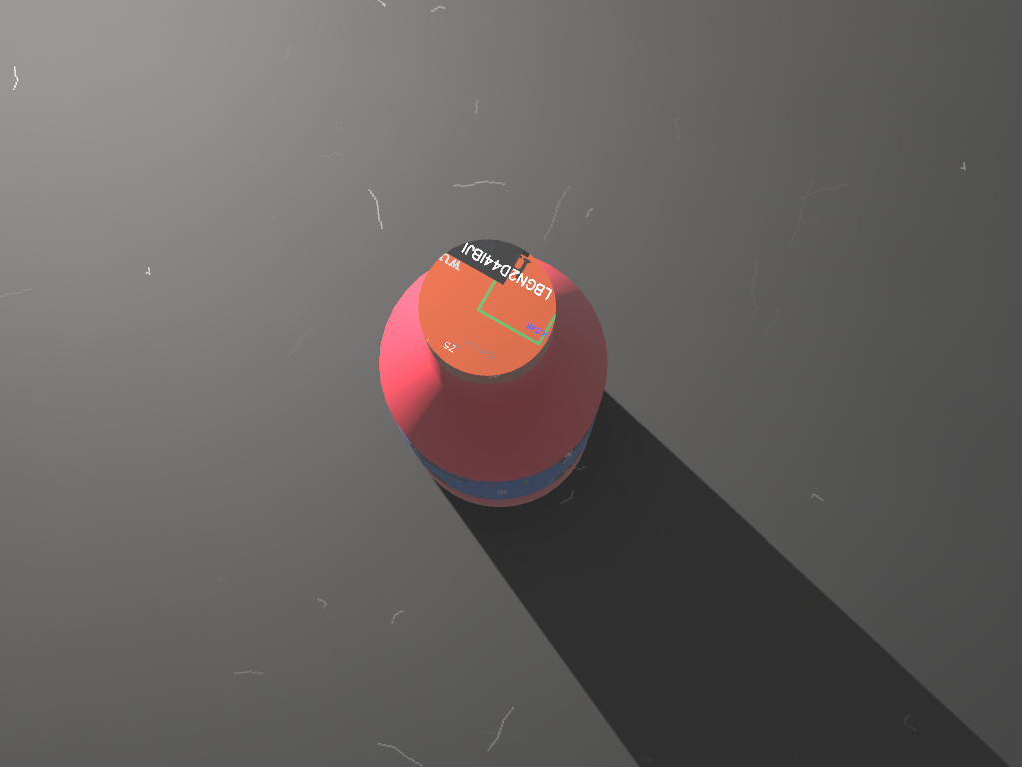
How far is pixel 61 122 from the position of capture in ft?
2.248

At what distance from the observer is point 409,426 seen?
0.527 meters

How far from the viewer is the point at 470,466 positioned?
0.528 meters

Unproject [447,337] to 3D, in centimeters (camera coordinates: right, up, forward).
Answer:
(-1.4, 1.0, 44.2)

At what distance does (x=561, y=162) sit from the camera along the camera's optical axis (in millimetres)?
682

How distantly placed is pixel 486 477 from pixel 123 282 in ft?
0.639

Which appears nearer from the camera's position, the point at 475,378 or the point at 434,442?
the point at 475,378

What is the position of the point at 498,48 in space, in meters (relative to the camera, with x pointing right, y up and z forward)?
(-0.004, 0.113, 0.687)

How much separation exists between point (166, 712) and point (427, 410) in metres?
0.202

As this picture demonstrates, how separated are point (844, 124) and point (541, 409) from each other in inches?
8.92

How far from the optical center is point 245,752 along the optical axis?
66.0cm

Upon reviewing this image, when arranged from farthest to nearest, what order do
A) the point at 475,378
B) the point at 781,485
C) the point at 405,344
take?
1. the point at 781,485
2. the point at 405,344
3. the point at 475,378

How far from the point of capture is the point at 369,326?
0.676 meters

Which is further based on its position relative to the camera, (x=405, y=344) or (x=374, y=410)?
(x=374, y=410)

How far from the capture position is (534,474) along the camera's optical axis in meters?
0.554

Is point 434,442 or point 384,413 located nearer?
point 434,442

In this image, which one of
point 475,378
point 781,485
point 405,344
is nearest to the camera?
point 475,378

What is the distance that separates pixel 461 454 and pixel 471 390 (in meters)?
0.050

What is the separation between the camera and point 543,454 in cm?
52.7

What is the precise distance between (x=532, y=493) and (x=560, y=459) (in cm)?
7.7

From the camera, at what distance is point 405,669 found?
0.663 metres

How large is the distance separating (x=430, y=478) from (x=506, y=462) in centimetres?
14.8

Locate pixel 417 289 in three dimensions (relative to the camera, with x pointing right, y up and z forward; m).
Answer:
(-0.024, 0.024, 0.528)
